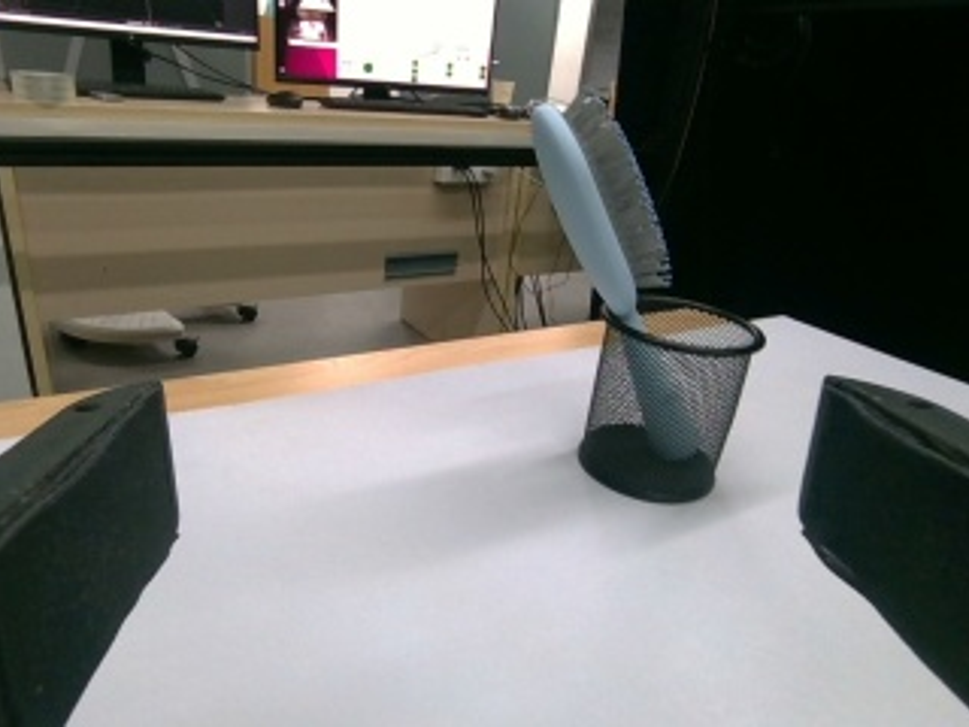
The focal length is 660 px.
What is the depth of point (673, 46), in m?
1.430
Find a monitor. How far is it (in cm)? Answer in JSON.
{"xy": [380, 46], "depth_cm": 173.8}
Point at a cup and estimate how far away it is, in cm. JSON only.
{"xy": [673, 365], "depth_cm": 34.3}
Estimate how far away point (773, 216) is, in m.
1.553
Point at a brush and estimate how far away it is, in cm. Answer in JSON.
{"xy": [588, 168], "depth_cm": 31.0}
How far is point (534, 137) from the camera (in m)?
0.319
